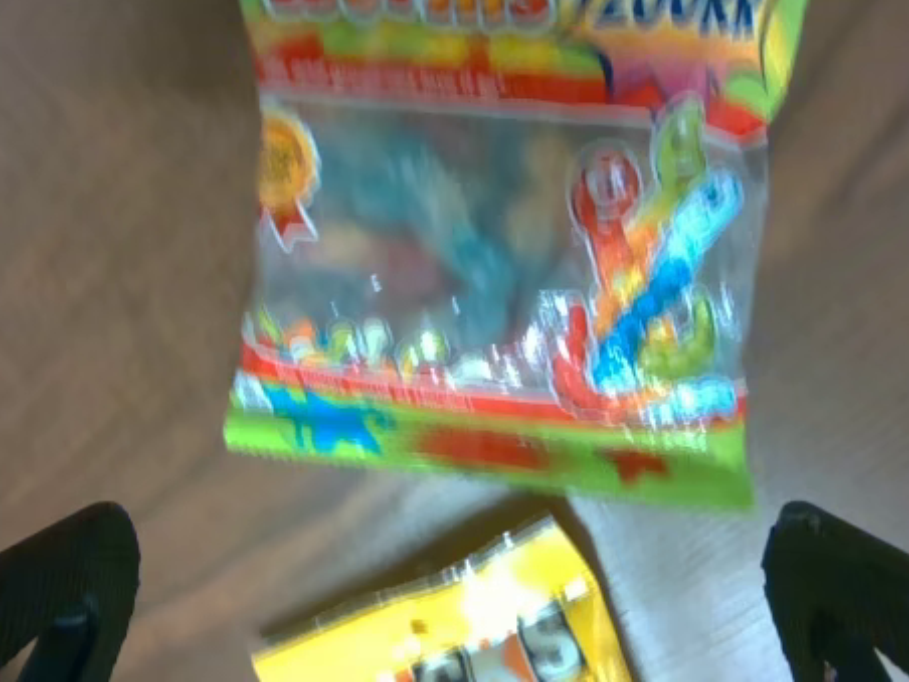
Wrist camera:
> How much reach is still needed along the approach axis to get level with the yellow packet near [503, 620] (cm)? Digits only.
6.2
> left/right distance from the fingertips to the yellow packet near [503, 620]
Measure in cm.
right by 1.6
